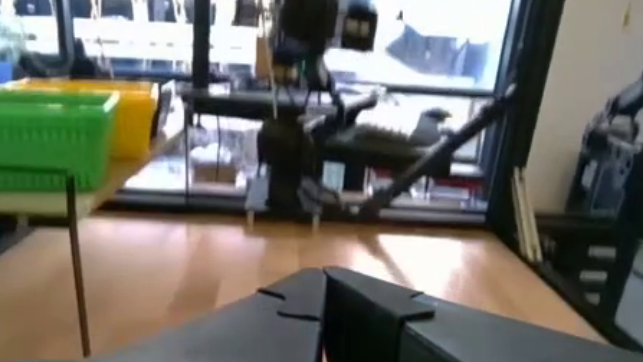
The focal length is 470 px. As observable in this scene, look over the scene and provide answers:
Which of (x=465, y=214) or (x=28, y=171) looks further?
(x=465, y=214)

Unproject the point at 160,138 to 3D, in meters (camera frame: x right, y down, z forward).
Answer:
(-0.219, -0.058, 0.619)

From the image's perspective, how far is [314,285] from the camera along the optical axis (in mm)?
90

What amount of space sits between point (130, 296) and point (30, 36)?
2977 millimetres

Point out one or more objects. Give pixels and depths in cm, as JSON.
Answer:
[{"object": "green basket", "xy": [9, 140], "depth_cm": 35.7}]

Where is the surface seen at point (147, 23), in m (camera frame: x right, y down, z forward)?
(-1.048, -0.945, 2.756)

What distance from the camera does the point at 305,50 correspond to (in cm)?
65.0

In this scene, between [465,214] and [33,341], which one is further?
[465,214]

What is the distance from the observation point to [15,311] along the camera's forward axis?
471 millimetres

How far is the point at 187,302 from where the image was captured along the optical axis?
519 millimetres

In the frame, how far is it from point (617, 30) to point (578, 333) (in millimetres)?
2620

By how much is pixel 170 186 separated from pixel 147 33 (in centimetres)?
221.1

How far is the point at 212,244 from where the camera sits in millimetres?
696

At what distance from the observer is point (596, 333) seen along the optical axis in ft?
1.812

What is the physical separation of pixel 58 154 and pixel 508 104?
27.46 inches

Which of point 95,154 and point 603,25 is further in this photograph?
point 603,25

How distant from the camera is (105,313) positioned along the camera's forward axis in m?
0.481

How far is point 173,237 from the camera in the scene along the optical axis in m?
0.708
